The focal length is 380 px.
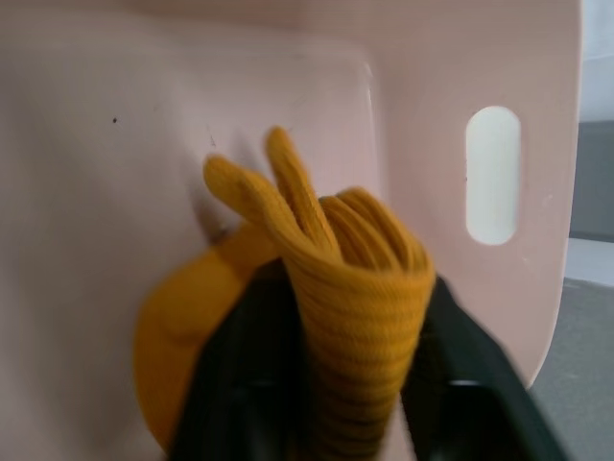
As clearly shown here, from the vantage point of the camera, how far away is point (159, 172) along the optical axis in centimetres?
12.0

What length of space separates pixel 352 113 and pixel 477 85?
0.06 m

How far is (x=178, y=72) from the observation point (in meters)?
0.12

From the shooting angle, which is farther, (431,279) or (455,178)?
(455,178)

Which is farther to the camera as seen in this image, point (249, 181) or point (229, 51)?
point (229, 51)

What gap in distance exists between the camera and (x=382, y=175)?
21.2cm

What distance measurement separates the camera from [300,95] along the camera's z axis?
0.535 ft

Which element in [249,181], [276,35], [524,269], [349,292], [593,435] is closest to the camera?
[349,292]

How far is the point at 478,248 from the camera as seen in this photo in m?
0.20

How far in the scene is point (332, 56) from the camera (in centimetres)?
17.2

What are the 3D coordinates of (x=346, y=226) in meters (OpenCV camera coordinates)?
(0.008, -0.001, 0.076)

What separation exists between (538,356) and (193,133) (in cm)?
17.4

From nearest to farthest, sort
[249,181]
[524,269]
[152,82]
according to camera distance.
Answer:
1. [249,181]
2. [152,82]
3. [524,269]

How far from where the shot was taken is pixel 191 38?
122 millimetres

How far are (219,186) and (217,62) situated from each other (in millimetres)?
49

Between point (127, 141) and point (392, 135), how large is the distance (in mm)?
138

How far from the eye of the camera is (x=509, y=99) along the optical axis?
16.9 centimetres

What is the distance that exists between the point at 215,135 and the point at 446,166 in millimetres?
123

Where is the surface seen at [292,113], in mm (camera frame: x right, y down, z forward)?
(-7, -49, 161)

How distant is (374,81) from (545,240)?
11.4 cm

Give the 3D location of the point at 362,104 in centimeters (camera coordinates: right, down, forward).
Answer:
(2.8, -6.4, 19.3)

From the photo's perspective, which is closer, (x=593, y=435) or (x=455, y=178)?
(x=455, y=178)

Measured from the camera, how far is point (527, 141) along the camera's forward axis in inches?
6.73
